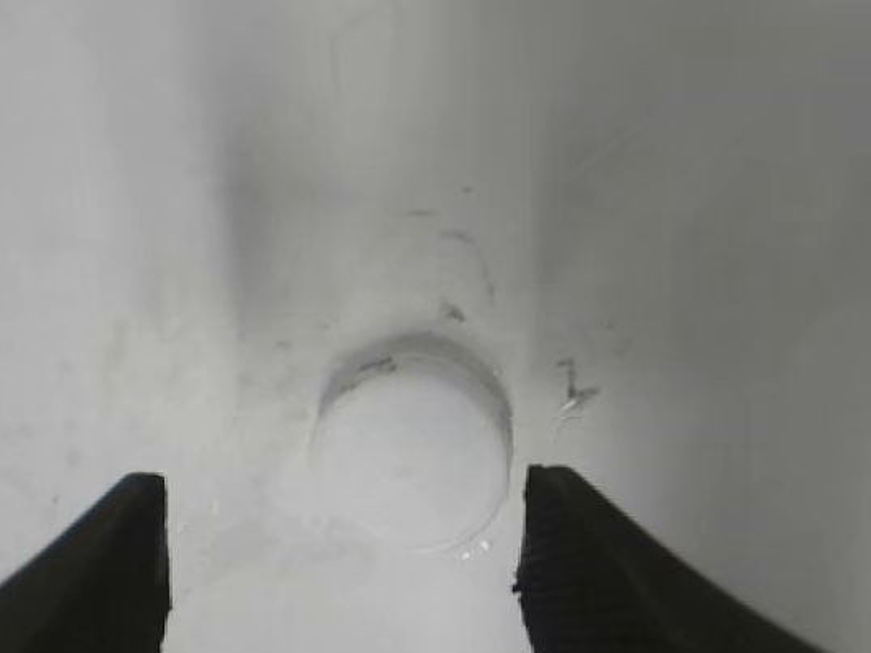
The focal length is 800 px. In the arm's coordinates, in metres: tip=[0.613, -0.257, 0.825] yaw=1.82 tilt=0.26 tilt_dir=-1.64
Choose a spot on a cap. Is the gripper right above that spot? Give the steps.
Cap: at (412, 443)
Spot straight below the gripper: (386, 435)
Offset right in the image ≈ 0.005 m
Offset up in the image ≈ -0.002 m
Image right, in the arm's axes = (cos(yaw), sin(yaw)) = (cos(1.82), sin(1.82)) = (-0.247, 0.969)
Image up, in the arm's axes = (-sin(yaw), cos(yaw)) = (-0.969, -0.247)
Move = offset right * image right + offset up * image up = 0.005 * (-0.247, 0.969) + (-0.002) * (-0.969, -0.247) = (0.001, 0.005) m
Goal = tip + move = (0.613, -0.257) + (0.001, 0.005) = (0.614, -0.252) m
Length of the move = sqrt(0.001^2 + 0.005^2) = 0.005 m
Lined up (within 0.02 m)? 0.005 < 0.02, so yes
